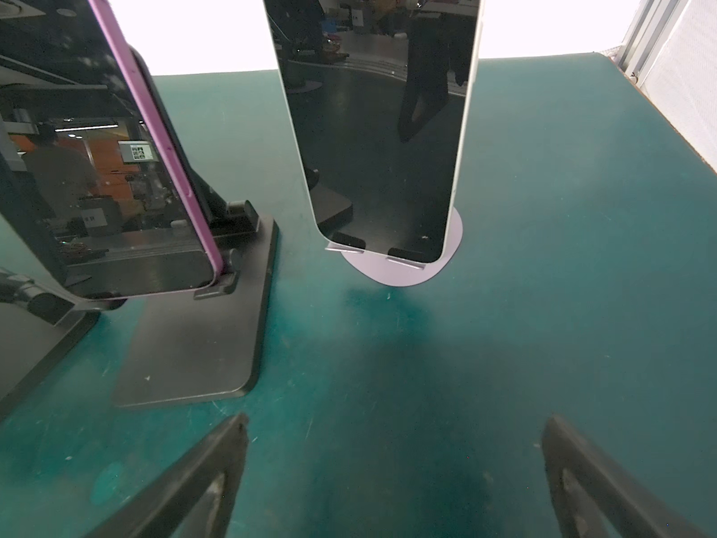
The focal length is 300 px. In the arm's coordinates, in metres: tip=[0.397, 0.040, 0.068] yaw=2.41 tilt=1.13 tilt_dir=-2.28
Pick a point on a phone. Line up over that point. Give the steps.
Phone: at (81, 146)
Spot straight below the gripper: (396, 456)
Gap right in the image ≈ -0.110 m
Gap up in the image ≈ 0.079 m
Image right, in the arm's axes = (cos(yaw), sin(yaw)) = (cos(2.41), sin(2.41)) = (-0.744, 0.668)
Image up, in the arm's axes = (-sin(yaw), cos(yaw)) = (-0.668, -0.744)
Move = gap right · image right + gap up · image up = -0.110 · (-0.744, 0.668) + 0.079 · (-0.668, -0.744) = (0.029, -0.132) m
Target = tip + move = (0.397, 0.040) + (0.029, -0.132) = (0.426, -0.092) m
Distance to move = √(0.029² + (-0.132)²) = 0.135 m
Lined up already (within 0.02 m)? 0.135 ≥ 0.02, so no
